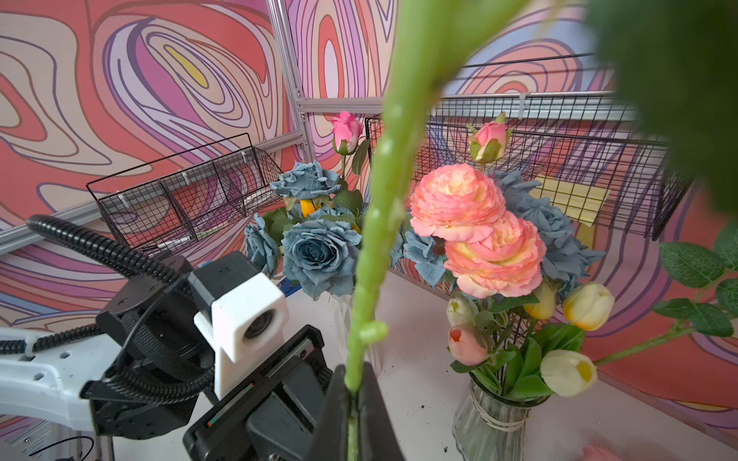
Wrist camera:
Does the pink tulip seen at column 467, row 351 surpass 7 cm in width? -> No
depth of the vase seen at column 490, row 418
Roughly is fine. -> It's 33 cm away.
